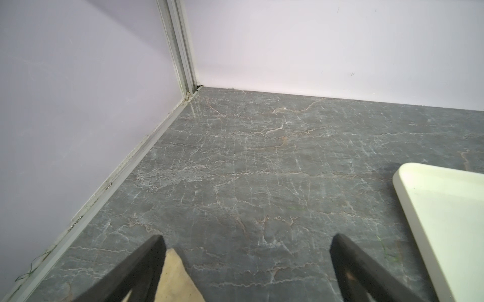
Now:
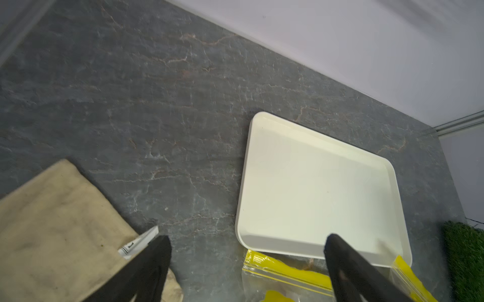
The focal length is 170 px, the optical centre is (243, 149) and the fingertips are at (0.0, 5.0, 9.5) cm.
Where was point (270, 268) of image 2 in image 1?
out of view
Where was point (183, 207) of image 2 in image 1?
out of view
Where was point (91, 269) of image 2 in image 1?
out of view
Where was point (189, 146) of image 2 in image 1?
[311, 225]
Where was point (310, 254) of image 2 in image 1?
out of view
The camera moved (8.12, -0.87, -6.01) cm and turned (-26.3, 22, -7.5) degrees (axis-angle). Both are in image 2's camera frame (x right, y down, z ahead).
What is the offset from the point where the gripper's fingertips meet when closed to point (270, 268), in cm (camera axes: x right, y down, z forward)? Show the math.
Same point in image 1: out of view, so can't triangulate
Depth by eye ≈ 26.0 cm
Right of the camera ≈ 4.0 cm
Down from the camera ≈ 17.1 cm
From the fingertips = (right, down, depth) − fingertips = (4.0, 17.1, 26.0) − (0.0, 5.0, 9.5) = (4.0, 12.1, 16.5) cm
Between the fingers? no
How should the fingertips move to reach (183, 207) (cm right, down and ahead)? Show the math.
Same point in image 1: out of view, so can't triangulate
Depth by eye ≈ 25.2 cm
Right of the camera ≈ -9.0 cm
Down from the camera ≈ 8.2 cm
From the fingertips = (right, down, depth) − fingertips = (-9.0, 8.2, 25.2) − (0.0, 5.0, 9.5) = (-9.0, 3.2, 15.7) cm
Between the fingers? no
